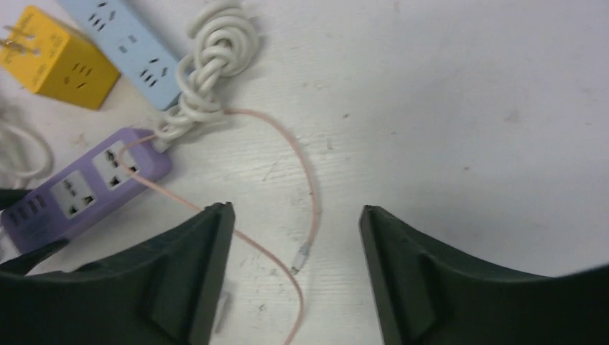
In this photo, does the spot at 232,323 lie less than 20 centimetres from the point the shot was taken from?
no
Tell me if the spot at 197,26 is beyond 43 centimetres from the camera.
no
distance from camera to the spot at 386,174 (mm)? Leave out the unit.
260
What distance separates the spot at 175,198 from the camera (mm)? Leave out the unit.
292
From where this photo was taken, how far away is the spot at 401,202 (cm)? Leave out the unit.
25.7
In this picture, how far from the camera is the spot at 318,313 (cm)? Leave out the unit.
26.6
